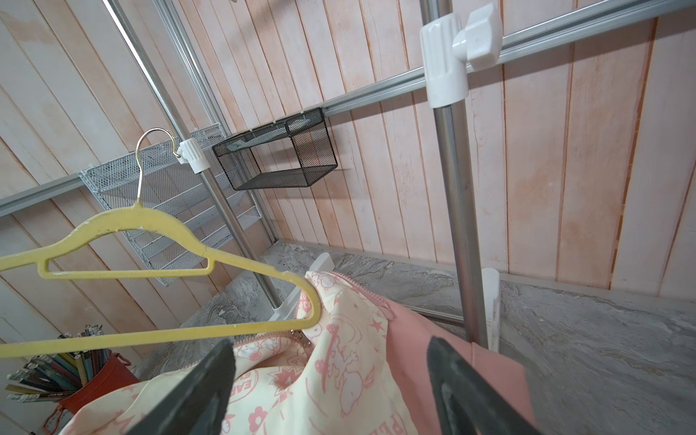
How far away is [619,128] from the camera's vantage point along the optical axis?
32.0 cm

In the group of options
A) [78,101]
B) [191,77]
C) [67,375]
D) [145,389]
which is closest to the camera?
[145,389]

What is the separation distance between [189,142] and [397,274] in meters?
0.485

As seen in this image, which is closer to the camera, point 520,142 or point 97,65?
point 520,142

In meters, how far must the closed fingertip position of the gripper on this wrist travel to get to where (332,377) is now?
0.115

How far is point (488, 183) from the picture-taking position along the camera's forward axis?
17.66 inches

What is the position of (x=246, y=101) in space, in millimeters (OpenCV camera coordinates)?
(-264, -319, 735)

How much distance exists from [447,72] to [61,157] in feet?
2.693

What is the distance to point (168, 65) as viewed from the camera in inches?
28.19

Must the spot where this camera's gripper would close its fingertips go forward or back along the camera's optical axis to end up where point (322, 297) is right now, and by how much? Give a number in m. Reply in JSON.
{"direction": "forward", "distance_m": 0.159}

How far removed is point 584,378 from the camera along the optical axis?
0.307 m

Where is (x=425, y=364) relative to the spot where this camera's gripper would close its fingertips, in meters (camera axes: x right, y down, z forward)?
(0.083, 0.077, 0.125)

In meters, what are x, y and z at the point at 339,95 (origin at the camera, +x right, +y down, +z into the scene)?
(0.012, -0.247, 0.542)

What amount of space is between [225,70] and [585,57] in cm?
80.2

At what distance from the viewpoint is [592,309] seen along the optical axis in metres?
0.368

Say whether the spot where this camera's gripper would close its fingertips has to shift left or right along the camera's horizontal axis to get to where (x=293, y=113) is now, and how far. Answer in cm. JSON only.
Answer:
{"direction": "left", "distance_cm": 10.0}

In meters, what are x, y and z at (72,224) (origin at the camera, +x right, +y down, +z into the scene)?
(-0.627, 0.024, 0.582)

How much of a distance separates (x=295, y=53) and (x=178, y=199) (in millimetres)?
468

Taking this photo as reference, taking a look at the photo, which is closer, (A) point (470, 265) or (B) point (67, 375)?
(A) point (470, 265)

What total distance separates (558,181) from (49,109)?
3.384 ft

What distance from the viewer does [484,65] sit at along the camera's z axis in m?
0.163

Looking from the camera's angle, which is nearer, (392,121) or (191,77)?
(392,121)

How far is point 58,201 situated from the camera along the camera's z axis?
563mm

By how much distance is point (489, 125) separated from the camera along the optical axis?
16.17 inches

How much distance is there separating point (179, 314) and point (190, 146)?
590 millimetres

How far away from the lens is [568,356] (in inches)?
13.02

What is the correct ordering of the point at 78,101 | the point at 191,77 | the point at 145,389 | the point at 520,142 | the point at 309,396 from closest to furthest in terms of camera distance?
the point at 309,396 < the point at 145,389 < the point at 520,142 < the point at 78,101 < the point at 191,77
